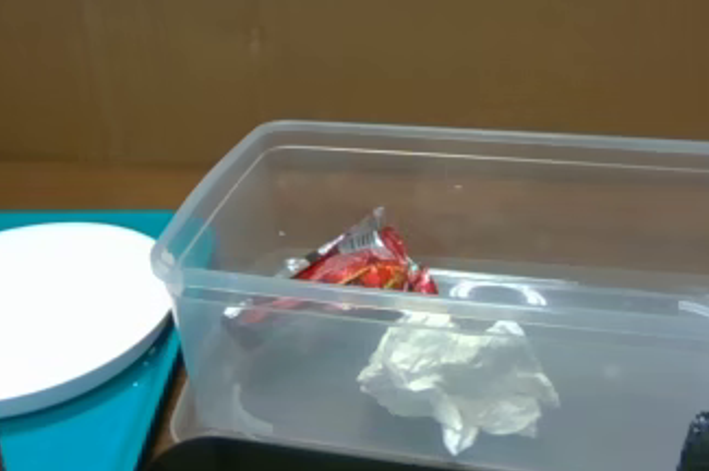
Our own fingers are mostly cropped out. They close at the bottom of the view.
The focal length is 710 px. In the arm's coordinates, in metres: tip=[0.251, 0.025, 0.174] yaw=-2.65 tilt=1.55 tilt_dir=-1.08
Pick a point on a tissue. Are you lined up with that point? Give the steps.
Tissue: pixel (461, 378)
Going straight down, the gripper lands: below the picture
Offset right in the picture ~ 0.049 m
Offset up in the picture ~ 0.163 m
Picture right, in the arm's axes = (cos(yaw), sin(yaw)) = (cos(-2.65), sin(-2.65)) = (-0.882, -0.472)
Picture up, in the arm's axes = (-sin(yaw), cos(yaw)) = (0.472, -0.882)
Move = offset right * picture right + offset up * picture up = 0.049 * (-0.882, -0.472) + 0.163 * (0.472, -0.882) = (0.034, -0.167) m
Target = tip + move = (0.251, 0.025) + (0.034, -0.167) = (0.285, -0.142) m
Distance to move = sqrt(0.034**2 + (-0.167)**2) = 0.170 m
Lined up (within 0.02 m)? 0.170 >= 0.02, so no
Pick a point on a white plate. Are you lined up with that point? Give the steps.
White plate: pixel (25, 312)
Going straight down, the gripper lands: below the picture
Offset right in the picture ~ -0.195 m
Offset up in the picture ~ 0.286 m
Picture right, in the arm's axes = (cos(yaw), sin(yaw)) = (cos(-2.65), sin(-2.65)) = (-0.882, -0.472)
Picture up, in the arm's axes = (-sin(yaw), cos(yaw)) = (0.472, -0.882)
Move = offset right * picture right + offset up * picture up = -0.195 * (-0.882, -0.472) + 0.286 * (0.472, -0.882) = (0.307, -0.160) m
Target = tip + move = (0.251, 0.025) + (0.307, -0.160) = (0.558, -0.135) m
Distance to move = sqrt(0.307**2 + (-0.160)**2) = 0.346 m
Lined up (within 0.02 m)? 0.346 >= 0.02, so no
